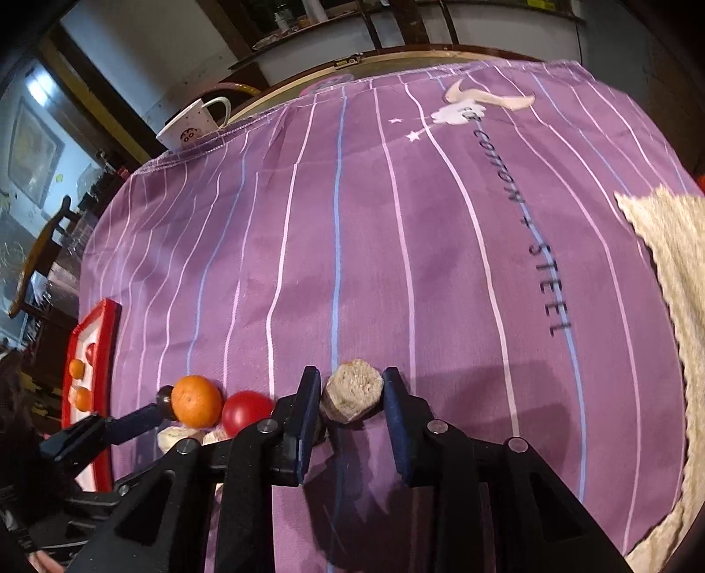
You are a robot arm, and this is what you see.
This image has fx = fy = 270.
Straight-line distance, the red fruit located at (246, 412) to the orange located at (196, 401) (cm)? My estimate is 4.6 cm.
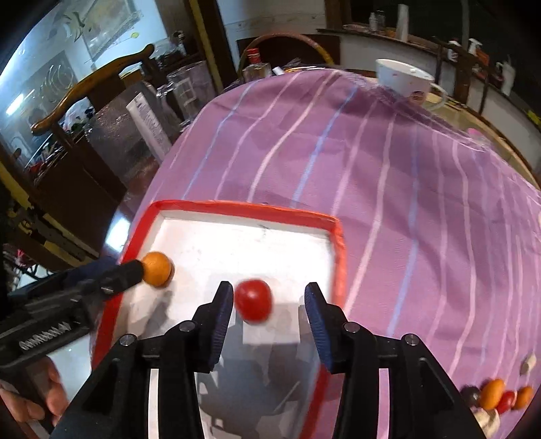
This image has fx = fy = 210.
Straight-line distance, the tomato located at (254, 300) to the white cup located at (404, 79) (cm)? My estimate is 35.5 cm.
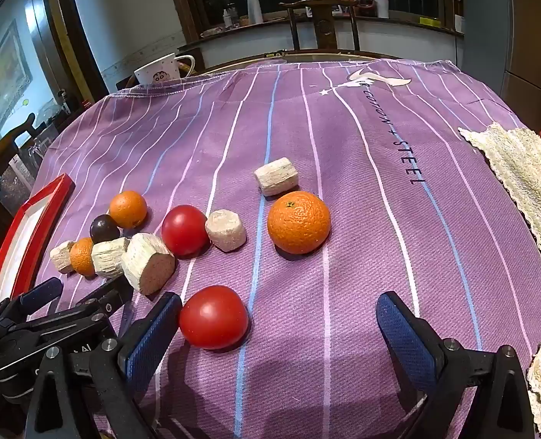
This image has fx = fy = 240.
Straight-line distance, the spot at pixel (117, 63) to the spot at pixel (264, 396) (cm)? My estimate is 214.3 cm.
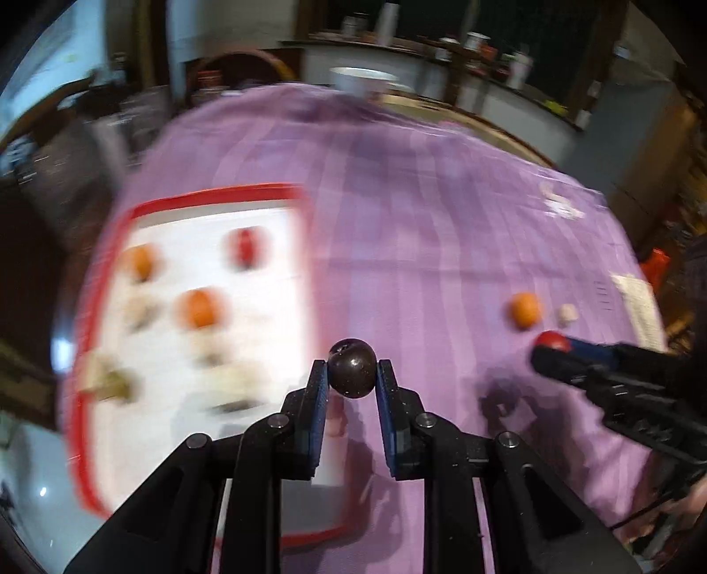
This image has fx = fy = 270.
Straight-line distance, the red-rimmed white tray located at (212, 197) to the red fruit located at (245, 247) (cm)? My estimate is 9.1 cm.
